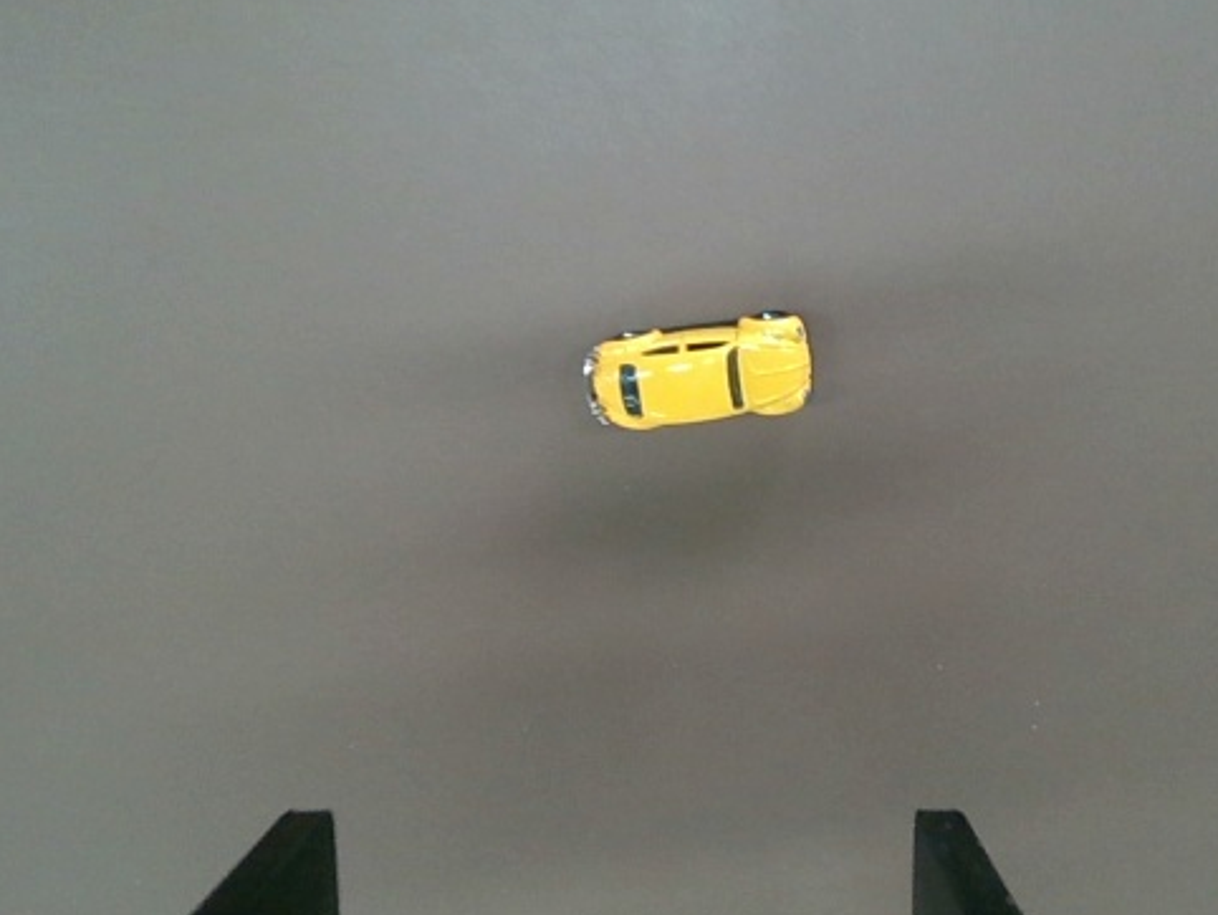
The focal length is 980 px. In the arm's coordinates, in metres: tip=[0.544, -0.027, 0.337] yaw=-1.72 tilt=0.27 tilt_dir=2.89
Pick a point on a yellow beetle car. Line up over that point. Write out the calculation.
Yellow beetle car: pixel (746, 367)
Where the gripper would land: (685, 359)
Error right in the picture ≈ 0.029 m
Error up in the picture ≈ -0.006 m
Picture right, in the arm's axes = (cos(yaw), sin(yaw)) = (cos(-1.72), sin(-1.72)) = (-0.149, -0.989)
Picture up, in the arm's axes = (-sin(yaw), cos(yaw)) = (0.989, -0.149)
Move = error right × picture right + error up × picture up = 0.029 × (-0.149, -0.989) + (-0.006) × (0.989, -0.149) = (-0.010, -0.028) m
Target = tip + move = (0.544, -0.027) + (-0.010, -0.028) = (0.534, -0.055) m
Length of the move = √((-0.010)² + (-0.028)²) = 0.030 m
Lined up before the move (within 0.02 m)? 0.030 ≥ 0.02, so no
